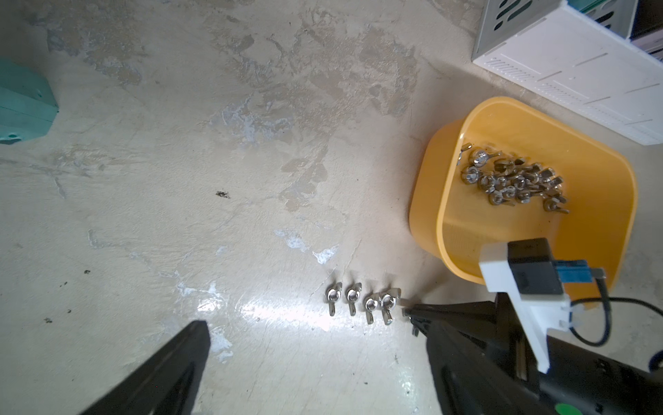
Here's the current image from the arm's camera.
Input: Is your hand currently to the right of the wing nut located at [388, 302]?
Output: no
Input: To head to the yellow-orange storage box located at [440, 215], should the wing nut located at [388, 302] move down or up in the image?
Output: up
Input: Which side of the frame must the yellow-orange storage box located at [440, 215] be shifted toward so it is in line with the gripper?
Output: left
